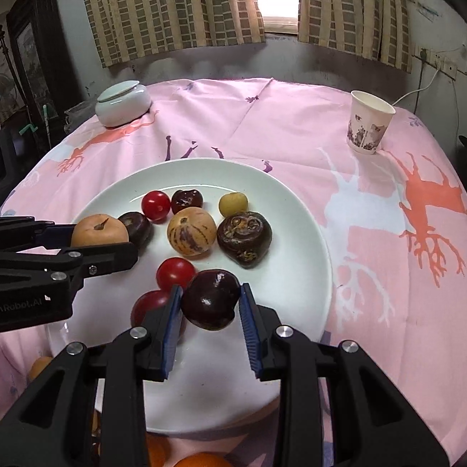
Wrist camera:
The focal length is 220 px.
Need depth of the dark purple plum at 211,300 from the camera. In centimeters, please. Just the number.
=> 10.2
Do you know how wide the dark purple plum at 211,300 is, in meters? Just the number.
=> 0.027
